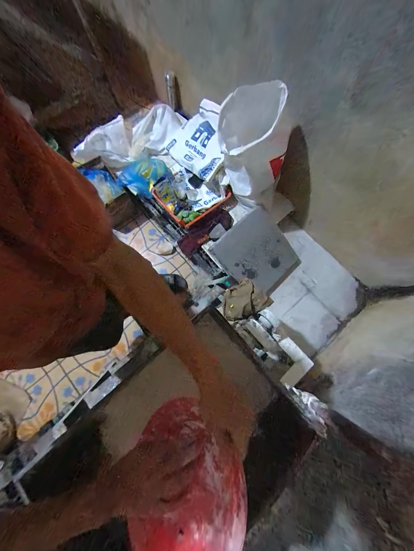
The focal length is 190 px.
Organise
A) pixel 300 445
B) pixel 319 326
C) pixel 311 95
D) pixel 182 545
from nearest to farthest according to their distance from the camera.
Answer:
pixel 182 545
pixel 300 445
pixel 311 95
pixel 319 326

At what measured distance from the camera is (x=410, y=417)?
59.9 cm

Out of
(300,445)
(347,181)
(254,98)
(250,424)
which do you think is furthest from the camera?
(347,181)

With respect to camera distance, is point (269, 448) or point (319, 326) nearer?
point (269, 448)

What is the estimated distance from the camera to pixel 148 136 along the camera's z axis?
1.391 meters

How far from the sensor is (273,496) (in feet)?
1.210

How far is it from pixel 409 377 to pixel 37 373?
1.850 m

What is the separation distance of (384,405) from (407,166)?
3.204 feet

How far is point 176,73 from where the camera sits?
1.304 meters

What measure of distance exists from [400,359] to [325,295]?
0.594 m

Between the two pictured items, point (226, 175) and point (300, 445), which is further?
point (226, 175)

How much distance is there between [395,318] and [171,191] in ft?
4.827

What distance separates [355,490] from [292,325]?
2.638ft

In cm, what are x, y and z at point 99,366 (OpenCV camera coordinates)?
(-66.6, 56.8, 119.5)

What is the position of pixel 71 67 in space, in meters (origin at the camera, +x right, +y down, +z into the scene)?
(-0.946, -1.454, 1.344)

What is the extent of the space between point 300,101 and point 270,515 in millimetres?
1256

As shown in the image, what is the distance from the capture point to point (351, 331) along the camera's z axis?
1209 mm

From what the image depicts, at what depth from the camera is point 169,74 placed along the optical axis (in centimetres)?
129.2

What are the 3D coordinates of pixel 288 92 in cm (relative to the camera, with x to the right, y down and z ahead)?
(32.7, -73.9, 77.5)

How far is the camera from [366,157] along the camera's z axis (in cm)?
95.1

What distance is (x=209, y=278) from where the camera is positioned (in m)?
1.294

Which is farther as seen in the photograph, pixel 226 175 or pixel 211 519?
pixel 226 175

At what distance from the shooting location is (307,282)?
1.358 m
